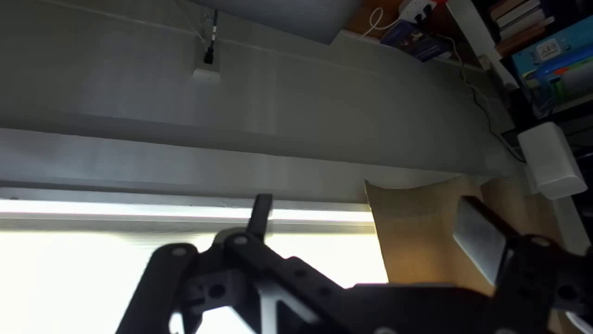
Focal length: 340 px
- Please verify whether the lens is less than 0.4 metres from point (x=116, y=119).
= no
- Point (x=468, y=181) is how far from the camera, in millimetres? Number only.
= 1161
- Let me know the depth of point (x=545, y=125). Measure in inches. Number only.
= 53
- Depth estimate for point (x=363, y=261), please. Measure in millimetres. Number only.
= 928
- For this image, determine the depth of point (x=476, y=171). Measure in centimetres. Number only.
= 142
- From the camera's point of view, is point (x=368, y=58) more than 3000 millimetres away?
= no
